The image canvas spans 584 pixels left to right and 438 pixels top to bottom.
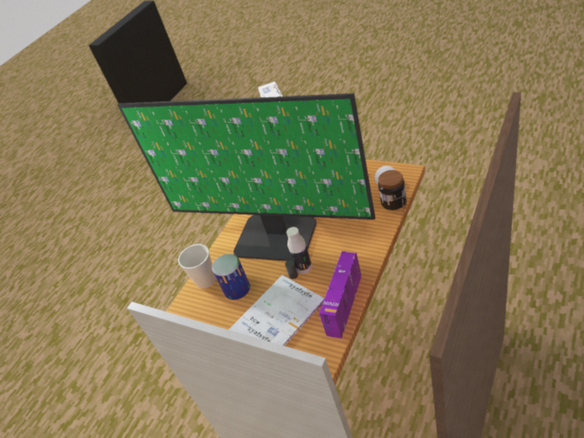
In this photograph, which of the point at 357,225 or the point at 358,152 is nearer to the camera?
the point at 358,152

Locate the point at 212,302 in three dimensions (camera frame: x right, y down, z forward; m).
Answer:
(-0.213, 0.225, 1.462)

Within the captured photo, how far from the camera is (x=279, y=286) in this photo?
143.5cm

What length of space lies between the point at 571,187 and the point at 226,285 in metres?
1.911

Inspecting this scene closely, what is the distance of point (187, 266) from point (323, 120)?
22.48 inches

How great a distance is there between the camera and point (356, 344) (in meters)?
2.221

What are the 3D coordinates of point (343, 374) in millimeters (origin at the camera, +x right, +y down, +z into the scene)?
(202, 609, 2138)

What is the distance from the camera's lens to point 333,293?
1271 mm

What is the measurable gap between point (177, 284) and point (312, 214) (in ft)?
4.660

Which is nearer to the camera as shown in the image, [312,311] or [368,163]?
[312,311]

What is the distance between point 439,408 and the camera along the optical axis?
1.036 m

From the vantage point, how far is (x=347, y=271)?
1.310m

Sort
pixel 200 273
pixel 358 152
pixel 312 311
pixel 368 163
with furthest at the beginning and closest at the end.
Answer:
pixel 368 163 > pixel 200 273 > pixel 312 311 > pixel 358 152

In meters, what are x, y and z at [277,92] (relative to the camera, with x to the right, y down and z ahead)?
(-0.043, -0.363, 1.559)

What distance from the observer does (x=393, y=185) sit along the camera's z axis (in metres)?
1.489

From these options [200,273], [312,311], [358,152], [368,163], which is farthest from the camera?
[368,163]

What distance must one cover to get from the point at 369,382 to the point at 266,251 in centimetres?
85.1

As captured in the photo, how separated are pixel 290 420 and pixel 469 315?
0.573 metres

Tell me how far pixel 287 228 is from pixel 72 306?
5.408 feet

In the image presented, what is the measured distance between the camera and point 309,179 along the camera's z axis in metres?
1.369

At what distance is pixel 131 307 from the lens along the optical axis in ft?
4.445

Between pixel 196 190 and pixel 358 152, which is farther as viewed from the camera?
pixel 196 190

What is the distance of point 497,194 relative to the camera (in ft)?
4.117
